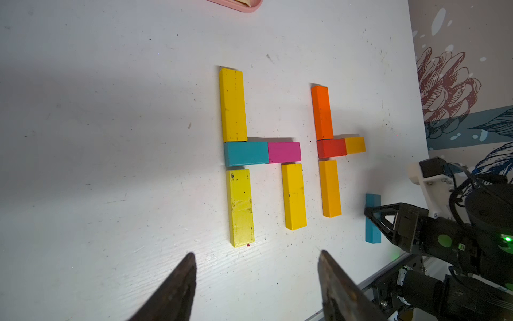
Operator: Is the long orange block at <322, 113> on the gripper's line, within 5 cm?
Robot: no
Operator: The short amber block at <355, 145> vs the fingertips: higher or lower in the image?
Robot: higher
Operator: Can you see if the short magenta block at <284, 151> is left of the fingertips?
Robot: no
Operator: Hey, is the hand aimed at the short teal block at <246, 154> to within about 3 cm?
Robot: yes
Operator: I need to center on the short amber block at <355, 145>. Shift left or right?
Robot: right
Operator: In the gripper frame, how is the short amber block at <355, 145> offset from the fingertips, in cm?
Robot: right 19.4, down 4.9 and forward 25.9
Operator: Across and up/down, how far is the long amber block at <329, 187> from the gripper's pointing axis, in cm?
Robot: right 12.6 and down 9.2
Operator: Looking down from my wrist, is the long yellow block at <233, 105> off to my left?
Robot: yes
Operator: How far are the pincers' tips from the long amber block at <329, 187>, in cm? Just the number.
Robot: 24.5
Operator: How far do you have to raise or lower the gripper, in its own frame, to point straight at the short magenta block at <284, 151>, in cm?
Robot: down 2.3
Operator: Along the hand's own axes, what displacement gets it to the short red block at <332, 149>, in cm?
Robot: right 13.4, down 4.1 and forward 22.4
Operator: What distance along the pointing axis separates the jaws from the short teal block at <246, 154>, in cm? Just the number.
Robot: 14.8
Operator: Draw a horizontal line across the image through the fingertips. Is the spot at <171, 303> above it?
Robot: no
